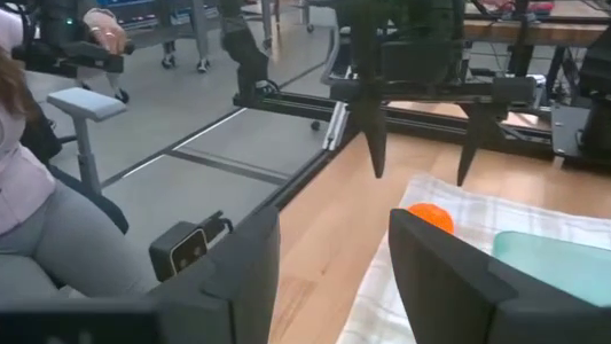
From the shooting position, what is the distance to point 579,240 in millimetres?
388

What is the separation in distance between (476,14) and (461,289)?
1.831 metres

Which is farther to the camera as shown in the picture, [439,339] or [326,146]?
[326,146]

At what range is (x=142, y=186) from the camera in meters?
2.154

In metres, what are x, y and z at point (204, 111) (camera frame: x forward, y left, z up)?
(3.244, 0.886, 0.528)

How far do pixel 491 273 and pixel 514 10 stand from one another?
5.974 ft

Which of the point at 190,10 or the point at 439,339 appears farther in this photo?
the point at 190,10

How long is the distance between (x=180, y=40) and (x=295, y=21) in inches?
65.60

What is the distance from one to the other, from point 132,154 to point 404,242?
273.4 centimetres

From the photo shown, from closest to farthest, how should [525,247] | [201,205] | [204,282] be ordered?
[204,282]
[525,247]
[201,205]

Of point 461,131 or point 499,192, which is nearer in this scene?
point 499,192

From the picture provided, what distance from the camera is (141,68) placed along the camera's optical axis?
15.097 feet

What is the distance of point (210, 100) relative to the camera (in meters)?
3.521

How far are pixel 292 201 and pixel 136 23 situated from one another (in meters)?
4.806

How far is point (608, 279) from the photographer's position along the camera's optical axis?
0.287 metres

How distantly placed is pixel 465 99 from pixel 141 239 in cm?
171.6

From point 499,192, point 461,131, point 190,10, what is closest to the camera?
point 499,192

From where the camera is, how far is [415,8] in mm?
320

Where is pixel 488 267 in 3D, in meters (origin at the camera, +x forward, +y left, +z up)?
(0.071, -0.035, -0.018)

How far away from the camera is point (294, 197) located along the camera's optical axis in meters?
0.483

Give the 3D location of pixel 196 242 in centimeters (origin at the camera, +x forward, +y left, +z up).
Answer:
(34.4, 10.2, -6.6)

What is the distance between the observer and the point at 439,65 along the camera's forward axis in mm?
293

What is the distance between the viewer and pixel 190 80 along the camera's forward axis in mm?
4075
